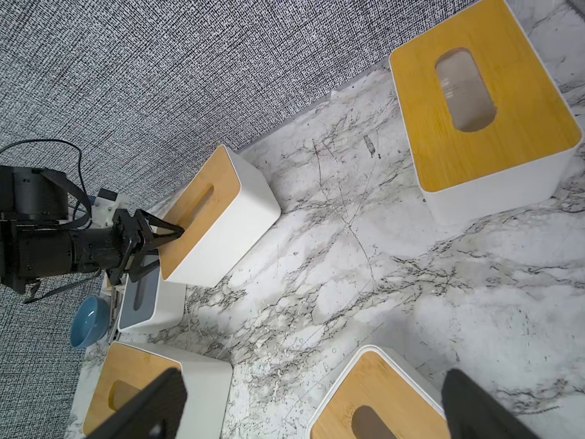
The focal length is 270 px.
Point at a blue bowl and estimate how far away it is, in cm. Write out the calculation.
Position in the image: (90, 325)
Edges: (74, 347), (105, 301)
Apparent size = √((105 - 74)² + (347 - 301)²) = 55 px
Physical size ≈ 13.7 cm
Distance from the camera = focal length × physical size / apparent size = 270 × 13.7 / 55 = 67.3 cm
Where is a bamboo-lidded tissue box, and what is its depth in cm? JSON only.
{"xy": [494, 133], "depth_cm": 25.3}
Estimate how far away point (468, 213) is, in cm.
30.8
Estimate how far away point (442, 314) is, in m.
0.311
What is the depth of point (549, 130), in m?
0.231
